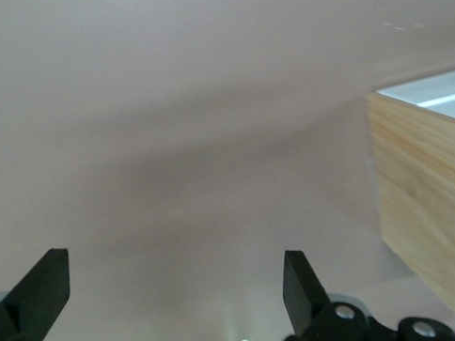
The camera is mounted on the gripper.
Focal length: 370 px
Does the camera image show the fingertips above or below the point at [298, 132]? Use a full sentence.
The fingertips appear below the point at [298, 132] in the camera image.
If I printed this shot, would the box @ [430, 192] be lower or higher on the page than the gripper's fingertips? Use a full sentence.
In the shot, the box @ [430, 192] appears higher than the gripper's fingertips.
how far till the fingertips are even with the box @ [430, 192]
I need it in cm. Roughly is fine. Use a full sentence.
Counting only the direction the gripper points, the box @ [430, 192] is ahead of the jaw tips by 27 centimeters.
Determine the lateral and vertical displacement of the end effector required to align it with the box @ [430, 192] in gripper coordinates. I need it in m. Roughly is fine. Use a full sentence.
The in-plane displacement from the gripper axis to the box @ [430, 192] amounts to 0.29 meters right and 0.05 meters down.
